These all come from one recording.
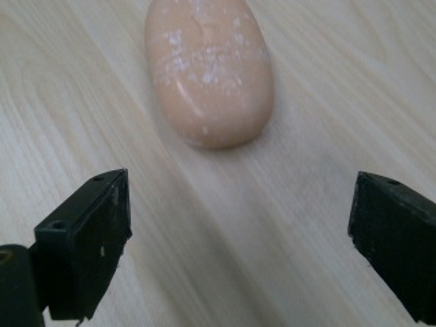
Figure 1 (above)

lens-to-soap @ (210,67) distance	5.2 inches.
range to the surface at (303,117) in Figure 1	6.1 inches.
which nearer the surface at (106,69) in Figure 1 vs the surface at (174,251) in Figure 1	The surface at (174,251) in Figure 1.
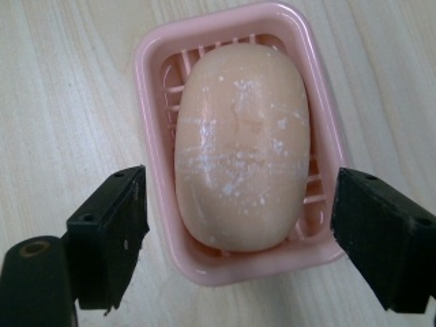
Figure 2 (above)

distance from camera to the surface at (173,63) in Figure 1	5.2 inches.
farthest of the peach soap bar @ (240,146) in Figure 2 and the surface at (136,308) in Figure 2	The surface at (136,308) in Figure 2.
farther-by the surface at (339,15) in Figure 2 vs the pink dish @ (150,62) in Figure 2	1.3 inches.
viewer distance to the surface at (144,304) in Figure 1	5.0 inches.
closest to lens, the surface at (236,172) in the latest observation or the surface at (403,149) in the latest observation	The surface at (236,172) in the latest observation.
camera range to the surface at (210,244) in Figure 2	5.0 inches.
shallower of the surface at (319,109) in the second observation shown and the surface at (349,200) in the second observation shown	The surface at (349,200) in the second observation shown.
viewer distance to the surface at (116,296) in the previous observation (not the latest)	5.0 inches.
